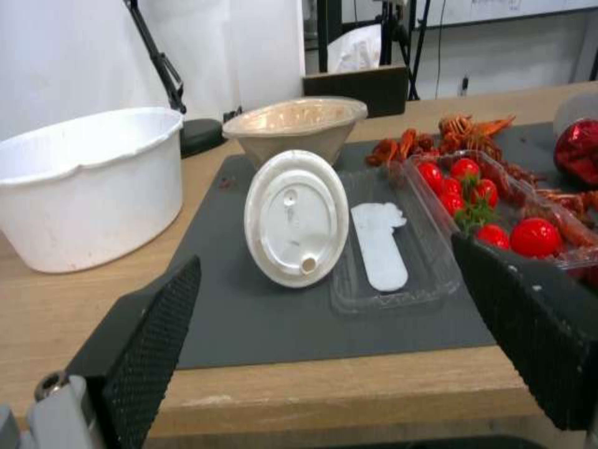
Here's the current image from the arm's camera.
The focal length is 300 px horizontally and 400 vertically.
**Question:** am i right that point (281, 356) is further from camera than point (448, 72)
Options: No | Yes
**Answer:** No

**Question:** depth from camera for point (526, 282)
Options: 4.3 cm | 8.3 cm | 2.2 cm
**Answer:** 8.3 cm

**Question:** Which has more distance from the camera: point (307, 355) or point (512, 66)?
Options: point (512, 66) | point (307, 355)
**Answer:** point (512, 66)

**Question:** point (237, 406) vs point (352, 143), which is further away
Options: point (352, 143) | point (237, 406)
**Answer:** point (352, 143)

